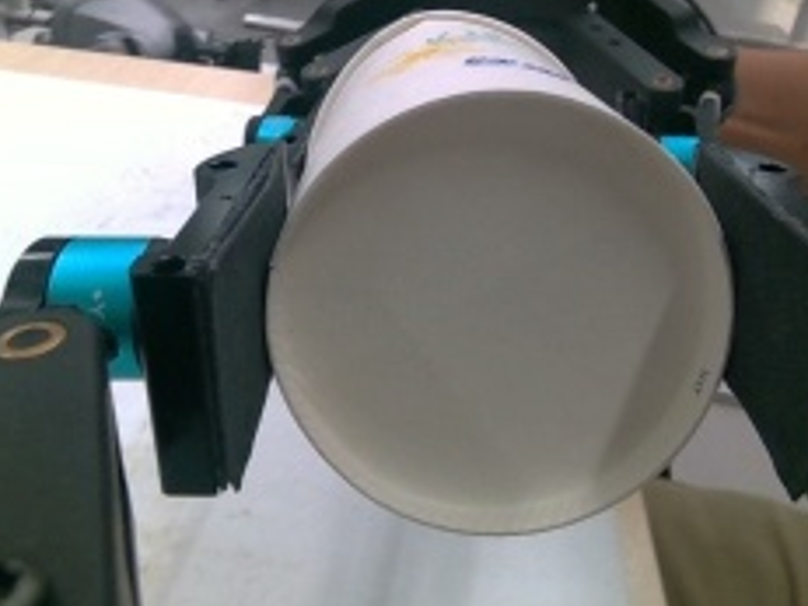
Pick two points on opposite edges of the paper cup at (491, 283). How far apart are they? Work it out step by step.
Actual span ≈ 4.9 cm
Edges: (337, 466), (626, 124)
Span in pixels = √((626 − 337)² + (466 − 124)²) = 448 px
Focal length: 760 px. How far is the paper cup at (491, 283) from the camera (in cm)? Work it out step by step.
Depth = focal length × actual span / span in pixels = 760 × 4.9 / 448 = 8.3 cm
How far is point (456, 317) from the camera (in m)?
0.082
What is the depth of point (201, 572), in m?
0.221
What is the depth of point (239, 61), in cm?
195.1
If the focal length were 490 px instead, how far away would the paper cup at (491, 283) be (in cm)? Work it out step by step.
Depth = focal length × actual span / span in pixels = 490 × 4.9 / 448 = 5.4 cm
